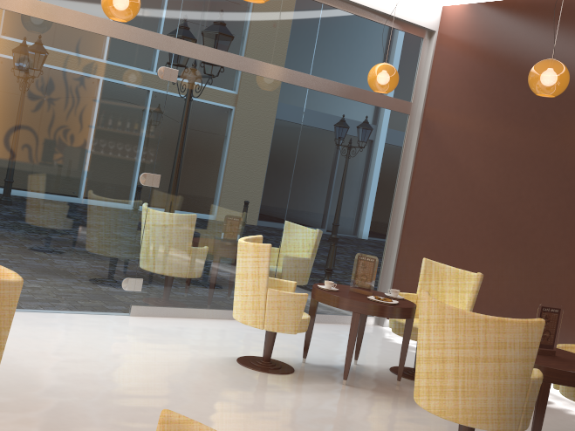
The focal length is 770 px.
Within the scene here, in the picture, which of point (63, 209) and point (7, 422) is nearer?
point (7, 422)

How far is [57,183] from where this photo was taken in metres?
6.62

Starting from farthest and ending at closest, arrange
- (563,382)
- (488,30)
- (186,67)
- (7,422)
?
(488,30) → (186,67) → (563,382) → (7,422)

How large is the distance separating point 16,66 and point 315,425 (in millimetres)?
3744

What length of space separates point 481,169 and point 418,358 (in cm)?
412

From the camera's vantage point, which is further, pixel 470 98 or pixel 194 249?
pixel 470 98

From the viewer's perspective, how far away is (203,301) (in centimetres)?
773

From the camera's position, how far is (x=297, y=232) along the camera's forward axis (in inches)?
328

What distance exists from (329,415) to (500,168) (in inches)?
154

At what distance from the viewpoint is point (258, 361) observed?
20.7 feet

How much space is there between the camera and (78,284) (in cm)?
689

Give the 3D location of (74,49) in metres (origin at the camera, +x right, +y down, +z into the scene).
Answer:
(-1.84, -1.43, 6.54)

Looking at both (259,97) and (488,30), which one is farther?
(488,30)

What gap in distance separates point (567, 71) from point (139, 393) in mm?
3929

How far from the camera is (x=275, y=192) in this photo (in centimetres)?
807

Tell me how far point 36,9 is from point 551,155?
5.00 m

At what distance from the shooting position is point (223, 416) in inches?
192

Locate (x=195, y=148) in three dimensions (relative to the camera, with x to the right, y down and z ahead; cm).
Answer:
(-89, -65, 742)

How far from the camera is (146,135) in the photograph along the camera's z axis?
707cm

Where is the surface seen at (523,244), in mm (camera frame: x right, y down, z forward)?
(2336, 286, 7858)

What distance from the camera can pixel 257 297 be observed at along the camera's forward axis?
600 cm

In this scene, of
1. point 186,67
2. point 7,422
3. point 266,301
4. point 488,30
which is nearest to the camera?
point 7,422

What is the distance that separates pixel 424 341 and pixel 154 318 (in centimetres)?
341
